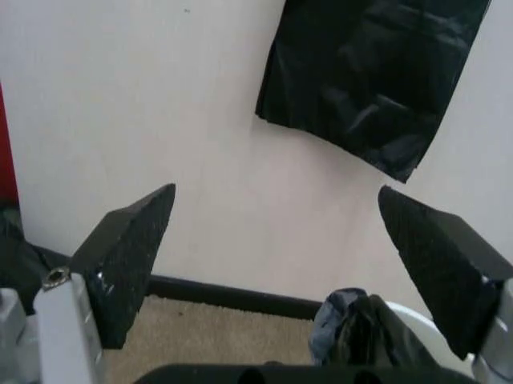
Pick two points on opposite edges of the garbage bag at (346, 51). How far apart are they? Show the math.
Actual span ≈ 28.7 cm
Edges: (279, 24), (451, 93)
Span in the image = √((451 - 279)² + (93 - 24)²) = 185 px
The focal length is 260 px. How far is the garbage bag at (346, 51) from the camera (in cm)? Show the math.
Distance = focal length · actual span / span in the image = 260 · 28.7 / 185 = 40.3 cm
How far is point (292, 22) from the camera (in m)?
0.395
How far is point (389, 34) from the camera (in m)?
0.403
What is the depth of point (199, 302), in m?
0.664
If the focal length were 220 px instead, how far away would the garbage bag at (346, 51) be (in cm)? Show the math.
Distance = focal length · actual span / span in the image = 220 · 28.7 / 185 = 34.1 cm
